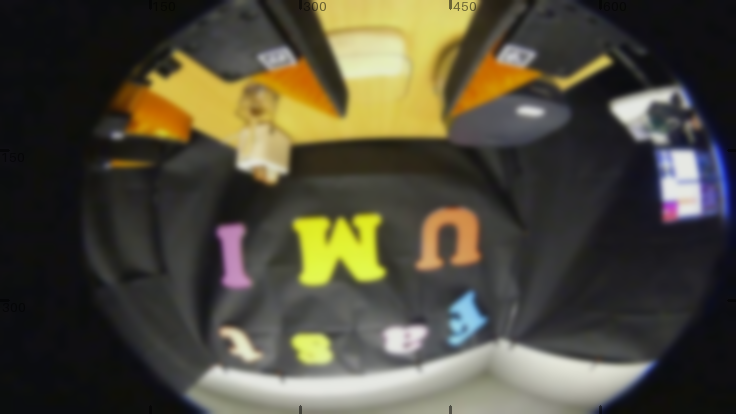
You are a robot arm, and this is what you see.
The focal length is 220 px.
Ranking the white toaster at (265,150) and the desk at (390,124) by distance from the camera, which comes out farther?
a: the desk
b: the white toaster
a
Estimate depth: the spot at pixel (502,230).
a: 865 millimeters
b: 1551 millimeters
a
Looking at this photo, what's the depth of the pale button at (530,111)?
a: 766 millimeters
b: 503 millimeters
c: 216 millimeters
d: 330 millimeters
c
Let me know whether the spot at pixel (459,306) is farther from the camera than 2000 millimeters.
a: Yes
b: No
b
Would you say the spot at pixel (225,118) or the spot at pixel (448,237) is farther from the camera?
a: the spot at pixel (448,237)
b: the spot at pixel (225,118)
a
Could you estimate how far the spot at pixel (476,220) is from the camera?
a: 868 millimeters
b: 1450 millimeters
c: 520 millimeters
a
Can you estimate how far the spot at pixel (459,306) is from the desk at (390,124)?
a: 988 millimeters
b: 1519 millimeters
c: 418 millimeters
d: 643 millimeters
a
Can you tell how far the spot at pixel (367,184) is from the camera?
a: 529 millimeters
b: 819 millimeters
b
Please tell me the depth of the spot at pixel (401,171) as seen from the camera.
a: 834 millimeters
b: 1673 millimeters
a
